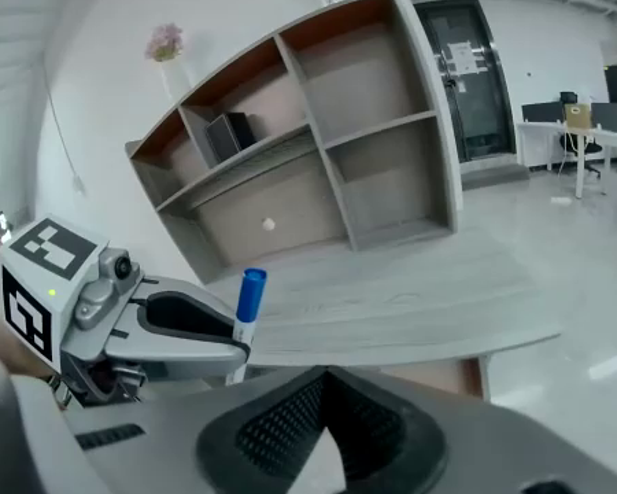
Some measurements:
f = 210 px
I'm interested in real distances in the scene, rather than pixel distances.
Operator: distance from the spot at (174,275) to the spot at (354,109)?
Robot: 40.7 inches
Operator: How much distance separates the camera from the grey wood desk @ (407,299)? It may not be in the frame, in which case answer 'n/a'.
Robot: 13.0 inches
